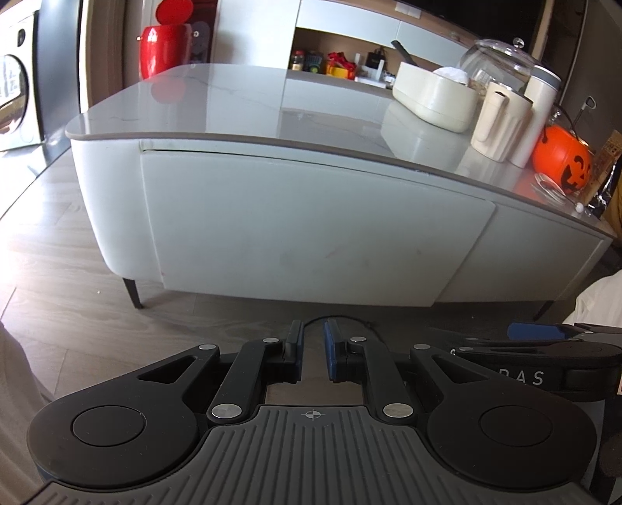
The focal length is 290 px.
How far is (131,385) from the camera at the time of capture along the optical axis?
0.204ft

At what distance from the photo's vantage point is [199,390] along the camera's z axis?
73 mm

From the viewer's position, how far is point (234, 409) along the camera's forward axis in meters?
0.061

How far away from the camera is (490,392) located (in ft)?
0.198

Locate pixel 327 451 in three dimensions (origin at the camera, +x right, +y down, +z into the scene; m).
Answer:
(0.003, 0.038, 0.048)

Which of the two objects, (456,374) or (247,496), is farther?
(456,374)

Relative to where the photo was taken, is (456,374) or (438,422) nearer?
(438,422)

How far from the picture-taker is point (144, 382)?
0.212 ft

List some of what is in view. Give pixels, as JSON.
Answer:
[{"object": "table leg", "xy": [132, 291]}, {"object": "white bottle", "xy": [539, 113]}, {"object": "cream tub", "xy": [435, 99]}]

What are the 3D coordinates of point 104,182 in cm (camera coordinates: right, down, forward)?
(-26.7, -9.8, 29.2)

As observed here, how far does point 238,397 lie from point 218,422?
1.0 centimetres

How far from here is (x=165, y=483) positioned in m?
0.036

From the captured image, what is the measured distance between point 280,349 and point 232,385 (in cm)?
3.4

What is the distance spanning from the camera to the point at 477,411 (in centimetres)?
5.4

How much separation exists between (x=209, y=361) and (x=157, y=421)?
0.104ft

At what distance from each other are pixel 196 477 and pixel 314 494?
22 mm

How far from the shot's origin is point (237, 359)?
3.38 inches
